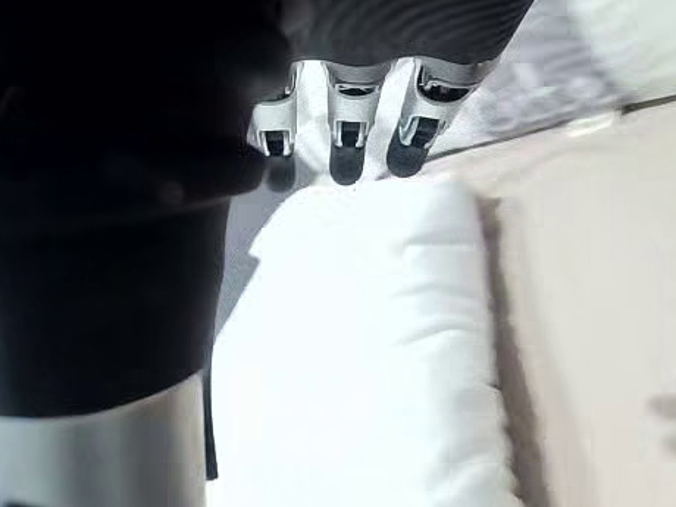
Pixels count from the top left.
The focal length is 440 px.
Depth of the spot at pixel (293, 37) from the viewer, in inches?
roughly 2.9 in
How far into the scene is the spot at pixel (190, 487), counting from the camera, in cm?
roughly 6.6 cm
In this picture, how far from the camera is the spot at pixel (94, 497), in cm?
roughly 5.6 cm
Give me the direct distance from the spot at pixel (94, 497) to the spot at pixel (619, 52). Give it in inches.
roughly 20.1 in
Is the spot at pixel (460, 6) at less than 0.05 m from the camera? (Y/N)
N
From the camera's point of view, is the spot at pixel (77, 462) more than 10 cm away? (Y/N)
N
